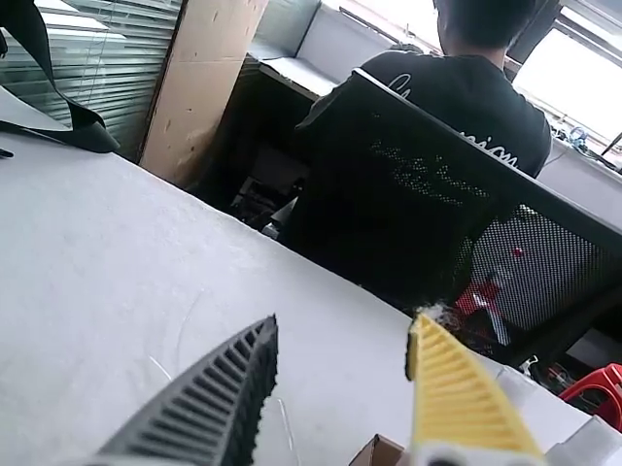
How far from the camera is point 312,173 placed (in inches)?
30.96

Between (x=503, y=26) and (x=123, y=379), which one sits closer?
(x=123, y=379)

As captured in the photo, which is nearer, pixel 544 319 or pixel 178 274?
pixel 178 274

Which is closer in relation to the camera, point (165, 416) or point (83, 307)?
point (165, 416)

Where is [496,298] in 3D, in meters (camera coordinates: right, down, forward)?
(0.323, 0.112, 0.773)

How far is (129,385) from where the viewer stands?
0.344 metres

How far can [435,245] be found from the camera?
0.753 meters

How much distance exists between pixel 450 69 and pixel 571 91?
6.201 ft

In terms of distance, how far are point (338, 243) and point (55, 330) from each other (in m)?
0.534

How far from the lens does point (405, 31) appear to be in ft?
7.476

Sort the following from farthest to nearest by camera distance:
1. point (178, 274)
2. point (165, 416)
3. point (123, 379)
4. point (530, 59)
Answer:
point (530, 59) → point (178, 274) → point (123, 379) → point (165, 416)

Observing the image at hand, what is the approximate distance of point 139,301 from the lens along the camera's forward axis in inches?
16.63

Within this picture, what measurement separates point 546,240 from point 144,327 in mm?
607

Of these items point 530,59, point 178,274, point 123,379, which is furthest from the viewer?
point 530,59

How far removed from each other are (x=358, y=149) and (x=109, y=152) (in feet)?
1.229

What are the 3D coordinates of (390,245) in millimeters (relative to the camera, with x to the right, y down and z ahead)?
(140, 18, 785)

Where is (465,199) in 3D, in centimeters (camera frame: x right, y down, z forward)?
(24.1, -5.6, 69.2)

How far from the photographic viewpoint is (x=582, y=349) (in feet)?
6.780

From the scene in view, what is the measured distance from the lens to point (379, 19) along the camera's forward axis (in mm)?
2310

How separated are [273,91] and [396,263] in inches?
57.23

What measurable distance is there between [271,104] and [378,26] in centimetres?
76.7

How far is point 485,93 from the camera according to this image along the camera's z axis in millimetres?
821

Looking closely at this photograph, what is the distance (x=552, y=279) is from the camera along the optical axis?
72.5 centimetres
